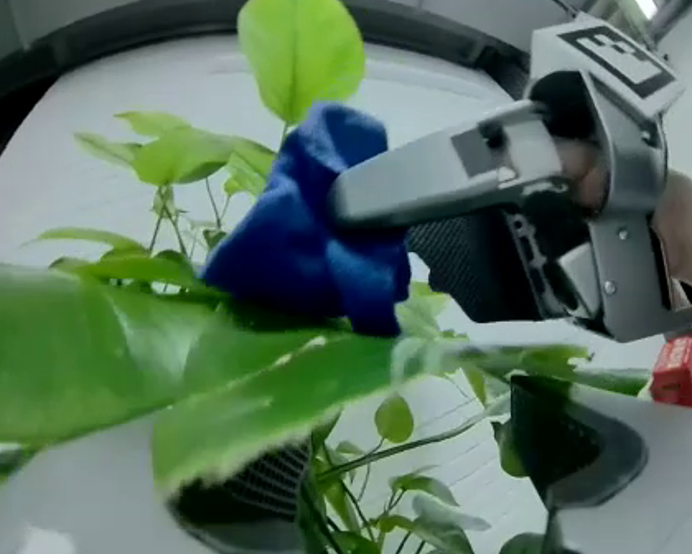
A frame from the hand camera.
Q: does the spot at pixel column 645, row 210 sit further than 4 centimeters away from the lens
True or false?
A: true
Q: Looking at this photo, is the spot at pixel column 333, row 210 or the spot at pixel column 409, row 114 farther from where the picture was taken?
A: the spot at pixel column 409, row 114
Q: Taking depth into account, what's the distance between the cloth at column 302, row 249 and the spot at pixel column 201, row 139? No need to be exact.
A: ~18 centimeters
Q: Compared with the spot at pixel column 317, row 88, is the spot at pixel column 640, row 231 farther from the camera? True or false?
A: false
Q: Please tell me whether the cloth at column 302, row 249 or the spot at pixel column 201, row 139 is farther from the camera.
A: the spot at pixel column 201, row 139
